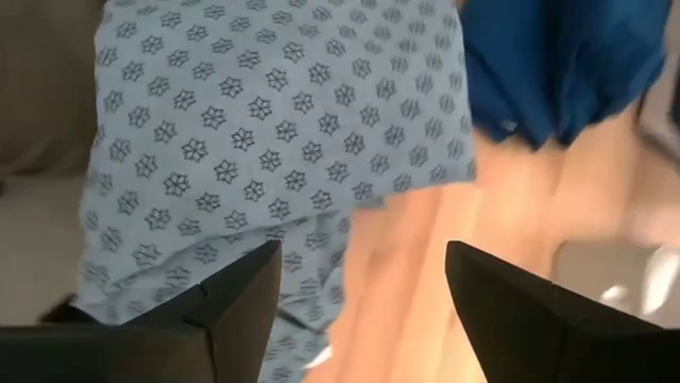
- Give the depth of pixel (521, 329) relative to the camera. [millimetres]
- around 72 mm
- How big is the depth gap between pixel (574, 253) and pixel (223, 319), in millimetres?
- around 272 mm
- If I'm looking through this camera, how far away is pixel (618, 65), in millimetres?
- around 243 mm
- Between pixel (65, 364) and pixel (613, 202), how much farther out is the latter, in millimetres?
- around 364 mm
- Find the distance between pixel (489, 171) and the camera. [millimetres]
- around 331 mm
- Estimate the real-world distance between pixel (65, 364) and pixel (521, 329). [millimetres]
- around 77 mm
